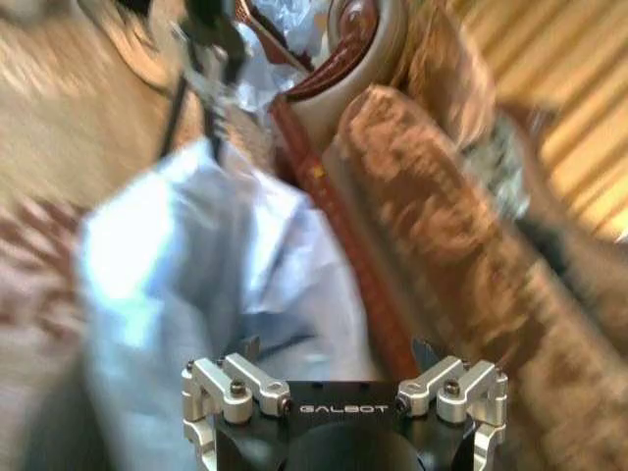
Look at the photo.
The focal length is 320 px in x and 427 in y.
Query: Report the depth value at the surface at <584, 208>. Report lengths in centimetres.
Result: approx. 177.6 cm
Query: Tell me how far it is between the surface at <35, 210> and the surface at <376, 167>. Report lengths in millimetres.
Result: approx. 686 mm
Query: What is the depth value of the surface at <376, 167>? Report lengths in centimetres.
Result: approx. 83.1 cm
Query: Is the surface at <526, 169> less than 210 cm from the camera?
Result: yes
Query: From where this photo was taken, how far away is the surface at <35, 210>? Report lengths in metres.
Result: approx. 0.469 m
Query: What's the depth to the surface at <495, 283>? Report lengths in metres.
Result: approx. 0.669 m
